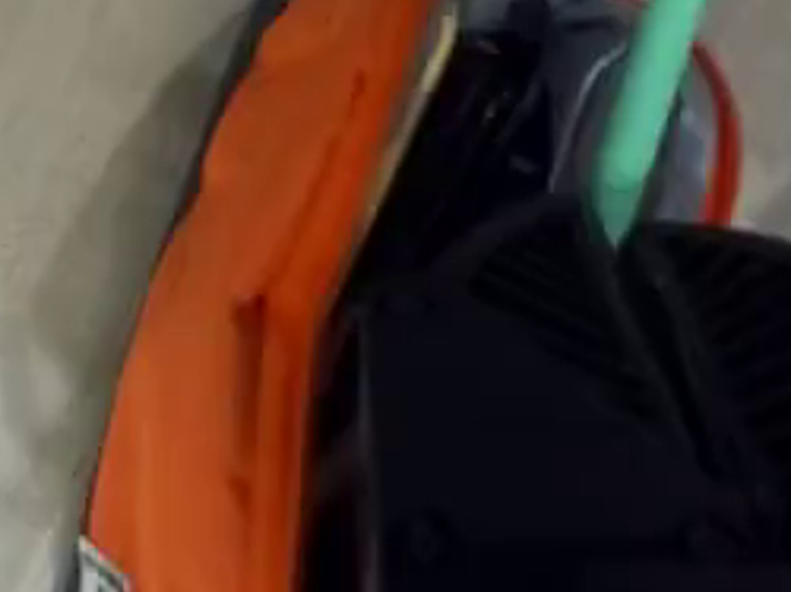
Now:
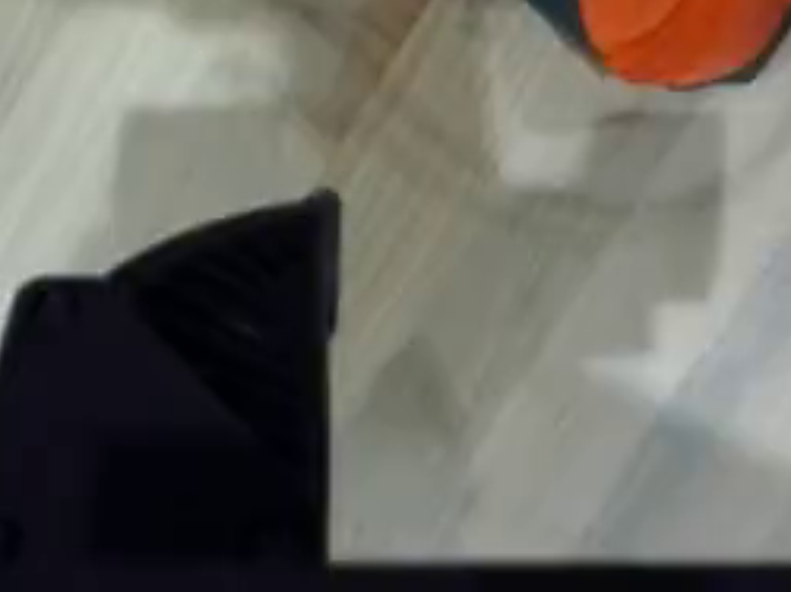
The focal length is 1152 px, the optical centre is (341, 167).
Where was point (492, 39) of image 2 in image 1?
out of view
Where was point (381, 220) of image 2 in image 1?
out of view
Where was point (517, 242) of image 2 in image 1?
out of view
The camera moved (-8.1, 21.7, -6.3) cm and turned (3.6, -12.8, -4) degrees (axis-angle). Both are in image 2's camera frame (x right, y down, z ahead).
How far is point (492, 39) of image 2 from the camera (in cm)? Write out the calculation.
In image 1: out of view, so can't triangulate
Estimated depth ≈ 36.1 cm
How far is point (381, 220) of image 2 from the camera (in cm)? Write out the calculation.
In image 1: out of view, so can't triangulate
Estimated depth ≈ 36.4 cm
